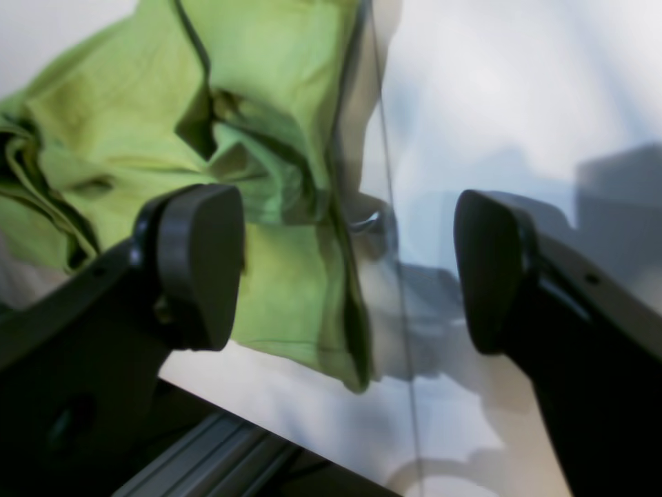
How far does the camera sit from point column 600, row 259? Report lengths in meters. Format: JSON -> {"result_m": 0.110}
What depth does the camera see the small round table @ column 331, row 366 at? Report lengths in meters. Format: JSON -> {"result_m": null}
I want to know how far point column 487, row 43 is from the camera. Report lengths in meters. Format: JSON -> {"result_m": 0.108}
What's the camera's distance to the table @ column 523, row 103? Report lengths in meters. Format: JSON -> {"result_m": 0.108}
